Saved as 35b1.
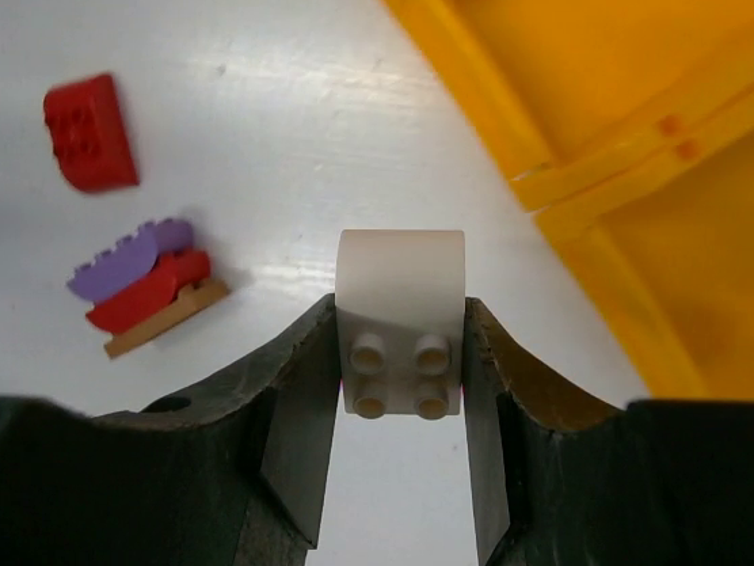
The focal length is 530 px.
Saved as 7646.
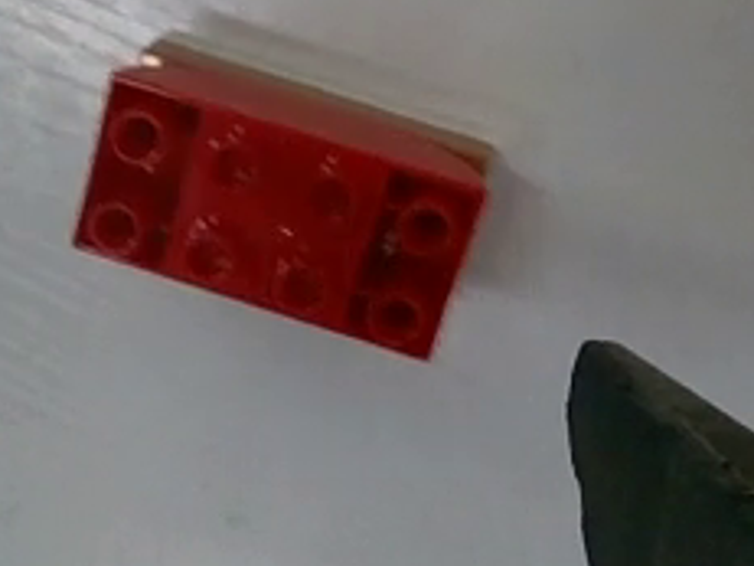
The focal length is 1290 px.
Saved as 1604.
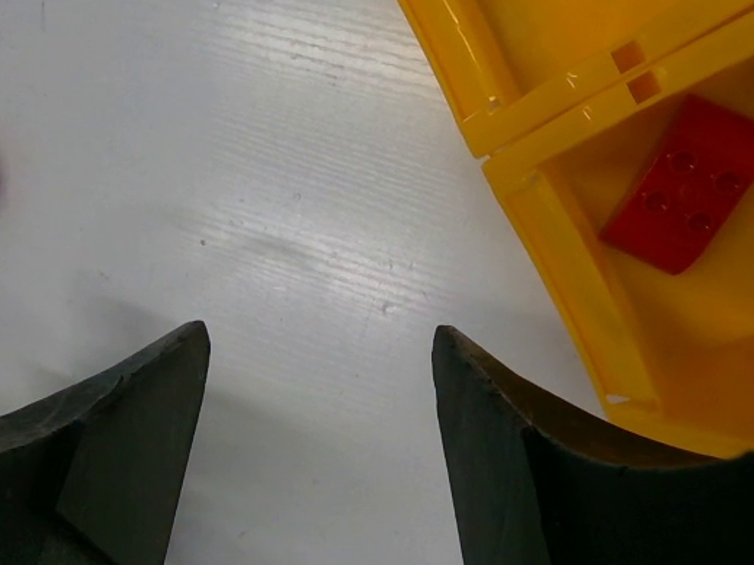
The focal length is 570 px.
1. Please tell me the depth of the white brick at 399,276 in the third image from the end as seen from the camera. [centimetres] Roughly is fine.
13 cm.
